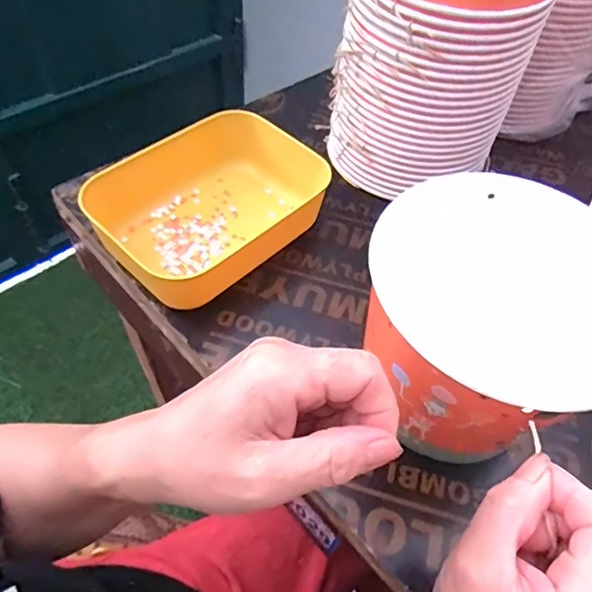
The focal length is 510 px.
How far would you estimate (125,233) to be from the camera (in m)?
0.460

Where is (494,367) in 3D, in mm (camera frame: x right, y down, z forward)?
(102, 37, 259)

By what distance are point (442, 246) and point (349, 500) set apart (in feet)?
0.582

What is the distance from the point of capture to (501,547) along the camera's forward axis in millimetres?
212

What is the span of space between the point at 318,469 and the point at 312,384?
33 mm

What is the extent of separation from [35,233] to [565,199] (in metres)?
1.395

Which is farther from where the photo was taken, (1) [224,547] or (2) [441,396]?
(1) [224,547]

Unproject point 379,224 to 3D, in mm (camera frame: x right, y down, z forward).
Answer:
(50, -43, 303)

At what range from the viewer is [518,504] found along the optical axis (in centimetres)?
21.6

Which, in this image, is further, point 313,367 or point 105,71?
point 105,71

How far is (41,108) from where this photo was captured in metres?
1.180

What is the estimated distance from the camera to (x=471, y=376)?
0.257 metres

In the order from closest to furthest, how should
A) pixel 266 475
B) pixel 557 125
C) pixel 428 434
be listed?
pixel 266 475 → pixel 428 434 → pixel 557 125

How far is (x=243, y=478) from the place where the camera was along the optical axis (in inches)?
7.71

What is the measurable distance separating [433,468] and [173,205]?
12.95 inches

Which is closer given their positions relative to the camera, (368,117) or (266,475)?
(266,475)

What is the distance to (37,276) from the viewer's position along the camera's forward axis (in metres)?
1.462

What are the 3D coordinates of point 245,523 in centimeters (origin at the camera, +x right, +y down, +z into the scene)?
(-5.1, 23.3, 51.7)

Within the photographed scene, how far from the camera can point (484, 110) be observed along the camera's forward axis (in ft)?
1.558

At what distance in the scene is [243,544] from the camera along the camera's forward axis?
1.666ft

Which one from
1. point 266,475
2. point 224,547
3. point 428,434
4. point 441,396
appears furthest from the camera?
point 224,547

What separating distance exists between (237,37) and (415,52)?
1.238 m

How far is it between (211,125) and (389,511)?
362 millimetres
